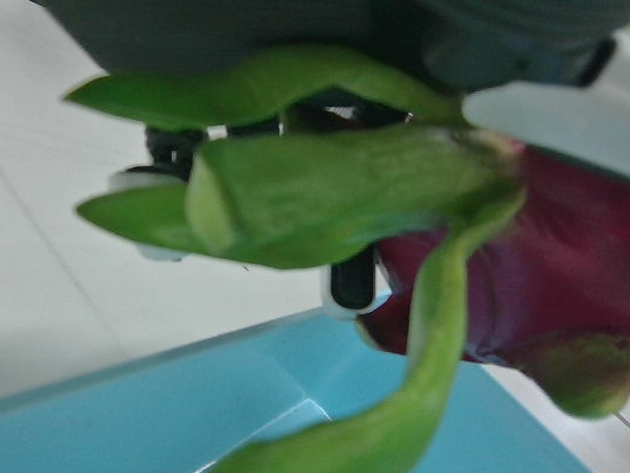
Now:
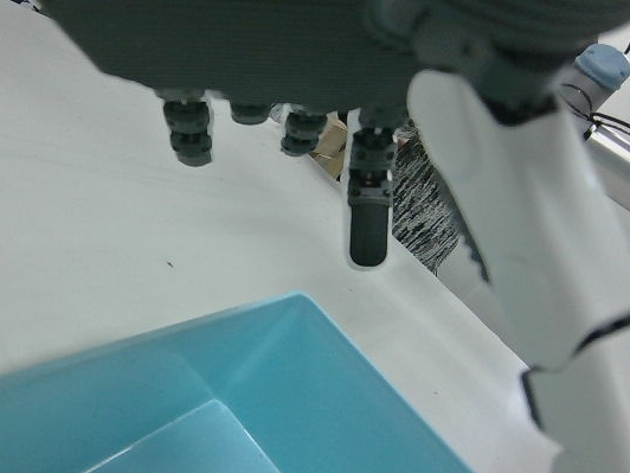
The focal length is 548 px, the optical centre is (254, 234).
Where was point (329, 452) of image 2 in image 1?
[432, 451]
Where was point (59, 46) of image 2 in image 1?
hidden
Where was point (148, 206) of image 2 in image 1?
hidden
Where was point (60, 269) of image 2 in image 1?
[153, 269]
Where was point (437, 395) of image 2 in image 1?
hidden
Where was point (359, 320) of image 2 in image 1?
hidden
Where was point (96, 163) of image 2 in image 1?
hidden
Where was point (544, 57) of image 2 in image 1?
on the gripper
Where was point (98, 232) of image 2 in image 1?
hidden
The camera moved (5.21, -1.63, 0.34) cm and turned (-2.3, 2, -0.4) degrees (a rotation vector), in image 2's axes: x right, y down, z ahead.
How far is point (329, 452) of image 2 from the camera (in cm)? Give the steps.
In image 1: (432, 451)
Lens distortion: small
With the camera's turn undone = (432, 451) rotated by (2.3, -2, 0.4) degrees = (407, 425)
Shift in x = 407 - 329 = 78 px
Pixels from centre = 407 - 254 = 153 px
Depth = (focal length * move right - pixels from centre * move ahead) / shift = (548 * 5.21 - 153 * 0.34) / 78 = (2855.08 - 52.02) / 78 = 2803.06 / 78 = 35.9 cm
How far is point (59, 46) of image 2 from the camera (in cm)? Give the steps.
In image 1: hidden, so can't triangulate
Estimated depth: about 78.8 cm
